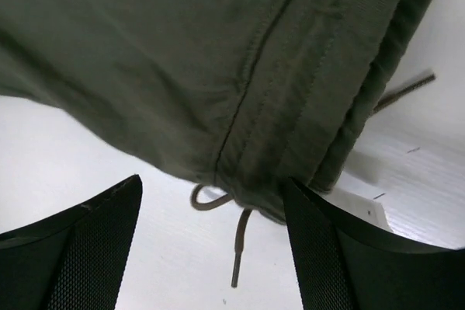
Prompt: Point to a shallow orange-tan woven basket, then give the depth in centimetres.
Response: Not in frame

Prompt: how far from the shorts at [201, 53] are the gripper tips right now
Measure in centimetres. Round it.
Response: 9 cm

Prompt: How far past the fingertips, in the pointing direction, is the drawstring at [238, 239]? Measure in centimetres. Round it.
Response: 2 cm

